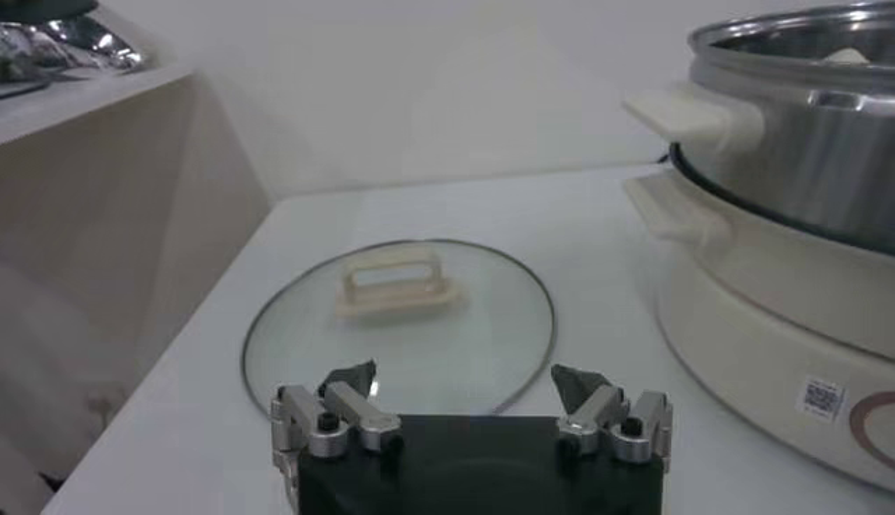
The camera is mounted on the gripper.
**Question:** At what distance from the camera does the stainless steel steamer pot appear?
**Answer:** 20.8 cm

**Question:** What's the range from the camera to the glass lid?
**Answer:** 41.1 cm

